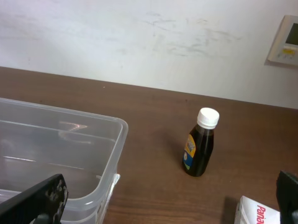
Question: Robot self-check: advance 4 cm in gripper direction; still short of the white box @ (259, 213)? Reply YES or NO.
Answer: YES

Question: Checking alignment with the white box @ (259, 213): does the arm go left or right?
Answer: right

